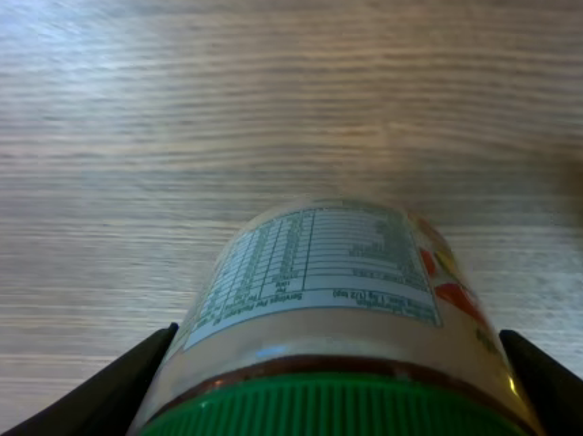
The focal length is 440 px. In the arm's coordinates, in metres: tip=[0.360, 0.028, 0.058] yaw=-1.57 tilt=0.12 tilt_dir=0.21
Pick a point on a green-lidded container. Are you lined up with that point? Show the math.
Green-lidded container: at (334, 342)
Where the gripper would land: (343, 228)
Offset right in the image ≈ 0.000 m
Offset up in the image ≈ 0.024 m (as if seen from straight overhead; perspective puts the point's pixel below the landing spot)
Image right, in the arm's axes = (cos(yaw), sin(yaw)) = (cos(-1.57), sin(-1.57)) = (0.001, -1.000)
Image up, in the arm's axes = (-sin(yaw), cos(yaw)) = (1.000, 0.001)
Move = offset right × image right + offset up × image up = 0.000 × (0.001, -1.000) + 0.024 × (1.000, 0.001) = (0.024, 0.000) m
Target = tip + move = (0.360, 0.028) + (0.024, 0.000) = (0.384, 0.028) m
Length of the move = √(0.024² + 0.000²) = 0.024 m
Lined up (within 0.02 m)? 0.024 ≥ 0.02, so no
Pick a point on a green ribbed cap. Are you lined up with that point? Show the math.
Green ribbed cap: at (322, 404)
Where the gripper would land: (343, 228)
Offset right in the image ≈ -0.001 m
Offset up in the image ≈ 0.022 m (as if seen from straight overhead; perspective puts the point's pixel below the landing spot)
Image right, in the arm's axes = (cos(yaw), sin(yaw)) = (cos(-1.57), sin(-1.57)) = (0.001, -1.000)
Image up, in the arm's axes = (-sin(yaw), cos(yaw)) = (1.000, 0.001)
Move = offset right × image right + offset up × image up = -0.001 × (0.001, -1.000) + 0.022 × (1.000, 0.001) = (0.022, 0.001) m
Target = tip + move = (0.360, 0.028) + (0.022, 0.001) = (0.382, 0.029) m
Length of the move = √(0.022² + 0.001²) = 0.022 m
Lined up (within 0.02 m)? 0.022 ≥ 0.02, so no
